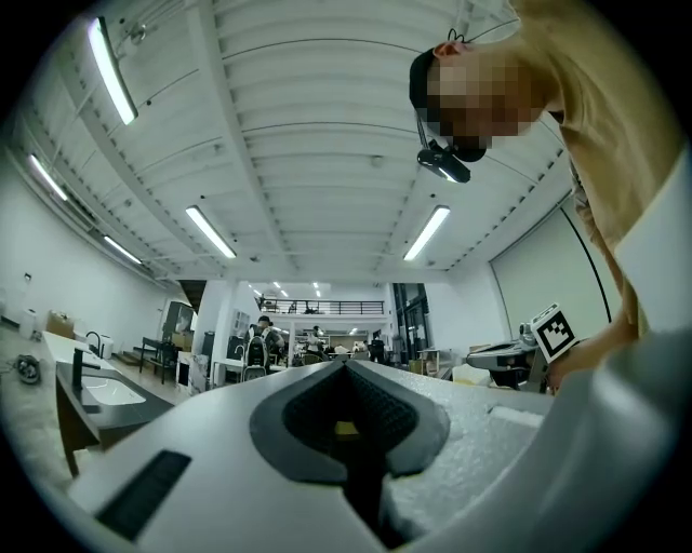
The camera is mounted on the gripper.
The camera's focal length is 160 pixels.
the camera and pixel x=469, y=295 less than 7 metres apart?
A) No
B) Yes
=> B
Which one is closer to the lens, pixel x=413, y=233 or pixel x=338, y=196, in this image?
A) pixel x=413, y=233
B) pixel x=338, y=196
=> B
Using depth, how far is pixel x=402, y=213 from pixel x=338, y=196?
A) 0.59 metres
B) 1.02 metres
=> B
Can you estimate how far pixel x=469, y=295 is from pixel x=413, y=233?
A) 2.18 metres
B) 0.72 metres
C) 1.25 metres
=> A
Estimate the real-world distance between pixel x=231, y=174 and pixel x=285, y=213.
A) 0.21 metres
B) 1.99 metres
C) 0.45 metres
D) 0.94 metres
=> D
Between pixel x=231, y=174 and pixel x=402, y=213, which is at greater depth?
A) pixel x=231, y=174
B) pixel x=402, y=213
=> B
